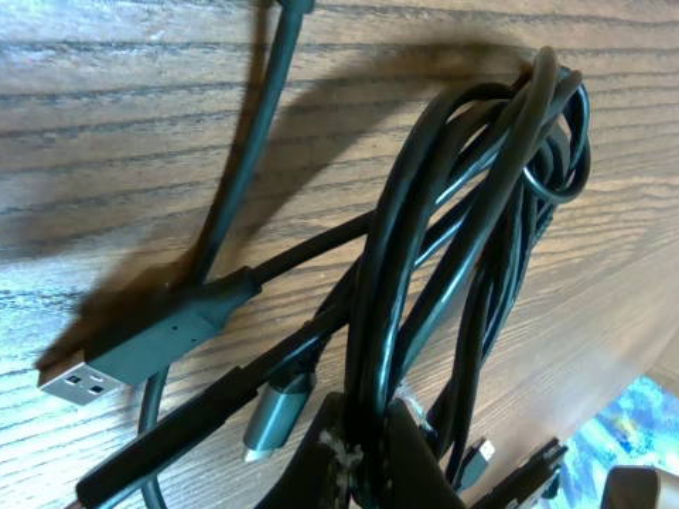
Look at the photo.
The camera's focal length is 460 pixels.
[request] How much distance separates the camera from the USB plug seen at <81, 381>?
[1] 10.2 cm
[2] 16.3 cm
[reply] [1] 10.2 cm
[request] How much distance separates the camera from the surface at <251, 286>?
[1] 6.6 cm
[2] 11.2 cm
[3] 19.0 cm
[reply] [2] 11.2 cm
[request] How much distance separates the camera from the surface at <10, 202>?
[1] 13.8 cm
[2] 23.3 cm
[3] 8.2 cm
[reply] [3] 8.2 cm
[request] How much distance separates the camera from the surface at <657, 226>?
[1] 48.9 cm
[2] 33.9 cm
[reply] [2] 33.9 cm
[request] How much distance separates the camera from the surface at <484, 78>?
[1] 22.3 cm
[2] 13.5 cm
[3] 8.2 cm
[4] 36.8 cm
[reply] [2] 13.5 cm
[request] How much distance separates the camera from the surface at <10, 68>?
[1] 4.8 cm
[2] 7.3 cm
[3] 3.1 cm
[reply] [2] 7.3 cm
